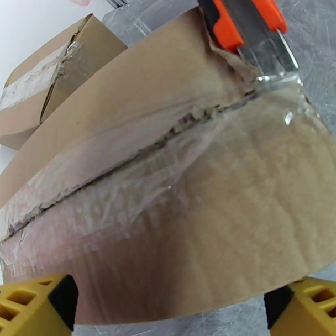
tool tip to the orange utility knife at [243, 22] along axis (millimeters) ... 33
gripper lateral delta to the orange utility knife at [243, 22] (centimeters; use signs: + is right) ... +2.5
